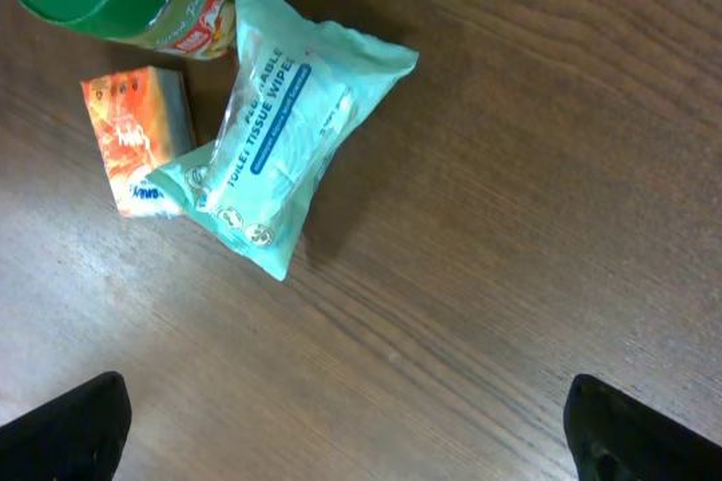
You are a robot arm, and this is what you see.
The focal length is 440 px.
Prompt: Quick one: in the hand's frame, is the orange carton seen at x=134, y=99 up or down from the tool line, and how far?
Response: Go 0.045 m up.

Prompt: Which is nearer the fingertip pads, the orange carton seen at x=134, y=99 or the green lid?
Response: It's the green lid.

